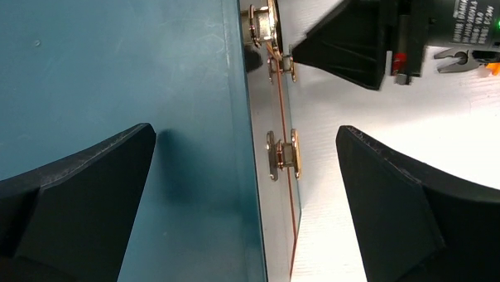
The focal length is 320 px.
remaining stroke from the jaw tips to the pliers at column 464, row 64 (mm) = 157
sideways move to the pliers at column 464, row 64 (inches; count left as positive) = -9
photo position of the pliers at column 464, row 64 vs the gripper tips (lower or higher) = higher
